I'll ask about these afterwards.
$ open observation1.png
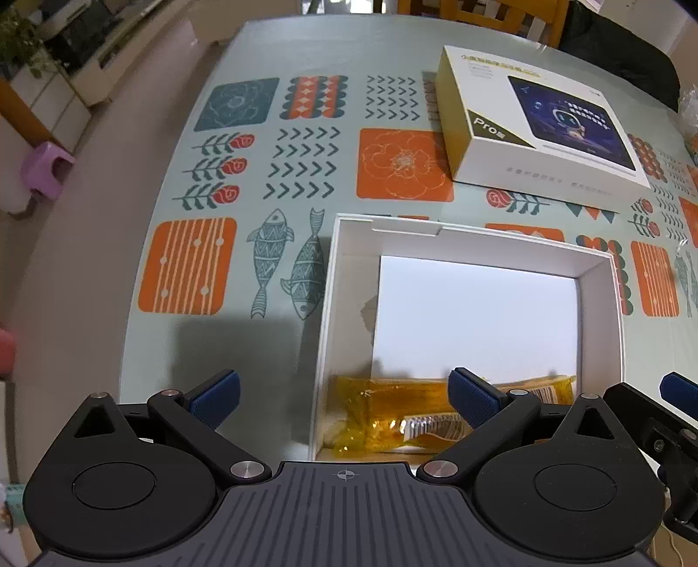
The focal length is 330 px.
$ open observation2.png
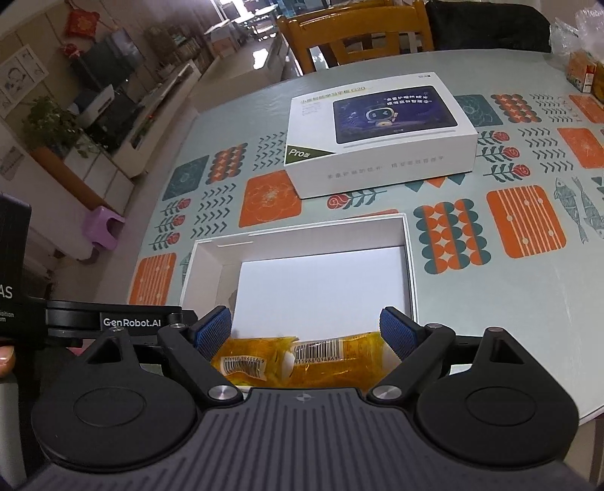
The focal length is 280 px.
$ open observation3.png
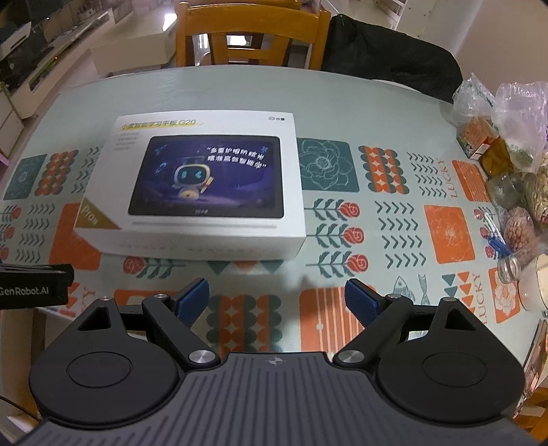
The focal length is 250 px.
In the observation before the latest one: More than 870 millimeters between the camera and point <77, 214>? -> Yes
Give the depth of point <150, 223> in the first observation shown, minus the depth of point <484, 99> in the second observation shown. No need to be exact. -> -83 millimeters
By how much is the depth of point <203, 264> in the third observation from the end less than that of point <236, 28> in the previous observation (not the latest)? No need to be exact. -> 1801 millimeters
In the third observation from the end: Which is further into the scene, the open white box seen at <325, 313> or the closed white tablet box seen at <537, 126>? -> The closed white tablet box
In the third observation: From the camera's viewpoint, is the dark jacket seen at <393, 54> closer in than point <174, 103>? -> No
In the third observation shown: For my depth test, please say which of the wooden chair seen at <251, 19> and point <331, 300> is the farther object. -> The wooden chair seen at <251, 19>
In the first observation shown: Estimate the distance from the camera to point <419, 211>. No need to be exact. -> 304 millimeters
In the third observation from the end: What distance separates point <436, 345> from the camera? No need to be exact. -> 259 millimeters
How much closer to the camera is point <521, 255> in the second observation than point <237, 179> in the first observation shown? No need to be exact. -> 65 millimeters
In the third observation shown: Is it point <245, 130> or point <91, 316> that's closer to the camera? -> Point <91, 316>
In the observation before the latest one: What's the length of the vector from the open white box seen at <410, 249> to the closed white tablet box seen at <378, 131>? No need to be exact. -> 167 millimeters
